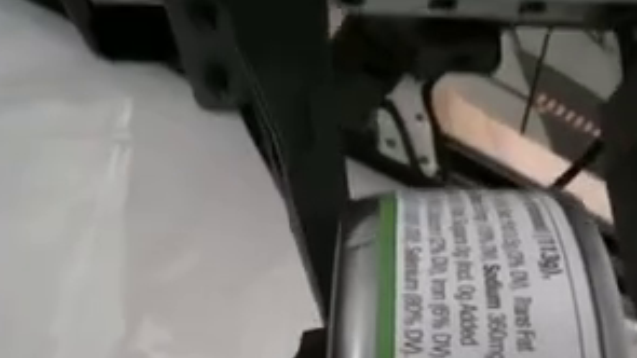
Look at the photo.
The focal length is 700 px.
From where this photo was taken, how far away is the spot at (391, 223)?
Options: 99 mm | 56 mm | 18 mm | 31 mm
99 mm

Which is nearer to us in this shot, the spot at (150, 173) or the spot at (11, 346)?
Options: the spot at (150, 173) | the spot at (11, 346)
the spot at (11, 346)

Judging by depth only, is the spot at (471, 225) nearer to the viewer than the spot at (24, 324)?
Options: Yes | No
Yes

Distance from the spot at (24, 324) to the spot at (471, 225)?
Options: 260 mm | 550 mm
260 mm

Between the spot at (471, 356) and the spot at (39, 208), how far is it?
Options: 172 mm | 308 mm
308 mm

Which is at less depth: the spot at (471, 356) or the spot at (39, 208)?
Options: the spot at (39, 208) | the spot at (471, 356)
the spot at (471, 356)

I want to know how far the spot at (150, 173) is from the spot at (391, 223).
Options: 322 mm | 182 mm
322 mm

